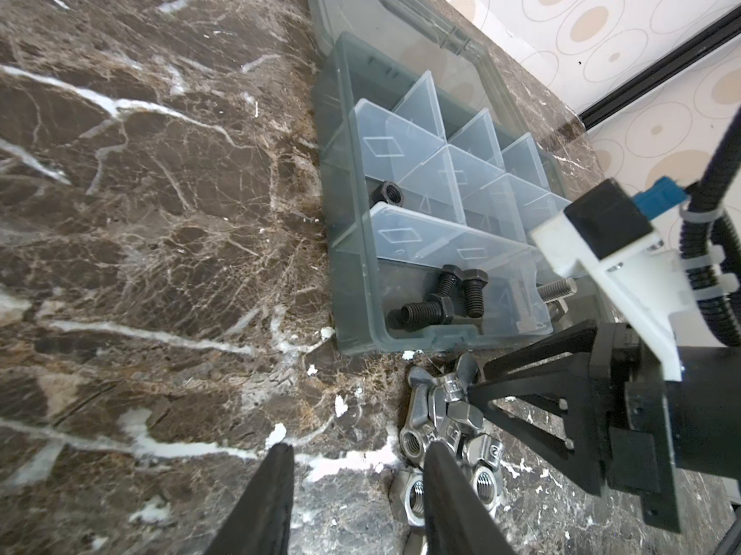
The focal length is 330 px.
Determine the lateral and vertical displacement of the end effector required to align it with the silver hex nut at pixel (x=405, y=494) in the end effector's frame. In m, please. No need to be exact. Leave out the unit. Count left and up as positive. -> [-0.03, -0.09]
How much distance separates the camera from the silver hex nut at pixel (x=405, y=494)? In m, please. No need to be exact. Leave out the unit. -> 0.18
